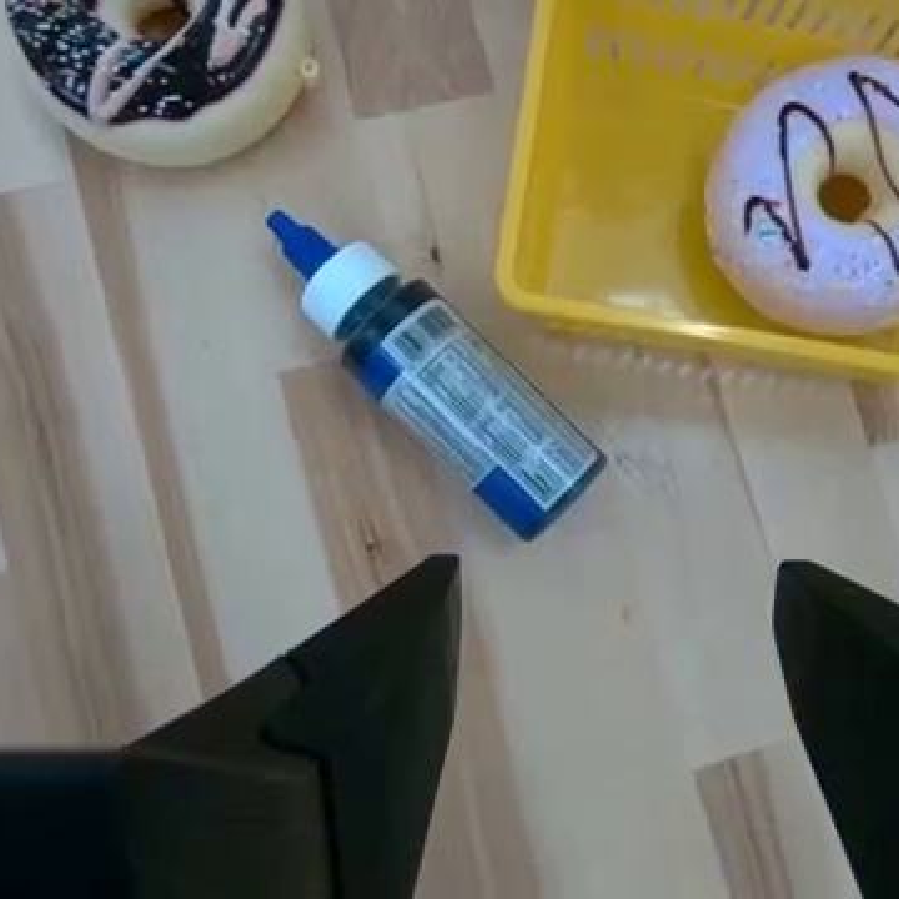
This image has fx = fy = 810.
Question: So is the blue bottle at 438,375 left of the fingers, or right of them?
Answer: For the blue bottle at 438,375, it's left.

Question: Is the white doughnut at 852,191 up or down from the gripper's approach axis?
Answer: Move the gripper up.

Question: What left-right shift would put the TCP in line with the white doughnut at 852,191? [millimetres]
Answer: My estimate is 83mm right.

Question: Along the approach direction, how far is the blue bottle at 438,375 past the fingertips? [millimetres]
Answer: About 117mm.

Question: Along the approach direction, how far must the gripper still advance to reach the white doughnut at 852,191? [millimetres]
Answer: 162mm along the approach axis.

